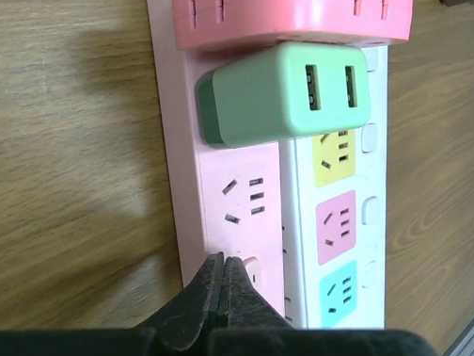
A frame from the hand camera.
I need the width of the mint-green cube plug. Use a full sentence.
The span of the mint-green cube plug from edge to edge is 24 mm.
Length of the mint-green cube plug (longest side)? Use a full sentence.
The estimate for the length of the mint-green cube plug is 57 mm.
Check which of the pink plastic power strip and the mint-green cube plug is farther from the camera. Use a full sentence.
Seen from the camera, of the pink plastic power strip and the mint-green cube plug the further one is the pink plastic power strip.
